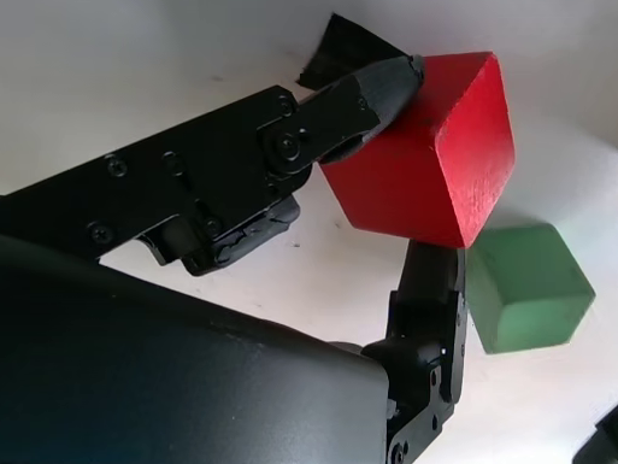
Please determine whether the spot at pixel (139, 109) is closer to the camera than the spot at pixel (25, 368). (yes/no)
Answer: no
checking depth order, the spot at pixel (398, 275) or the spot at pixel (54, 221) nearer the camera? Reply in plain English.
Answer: The closer one is the spot at pixel (54, 221).
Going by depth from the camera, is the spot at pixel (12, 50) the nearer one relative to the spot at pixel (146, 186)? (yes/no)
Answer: no
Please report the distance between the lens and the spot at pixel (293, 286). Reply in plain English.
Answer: Looks like 238 mm.
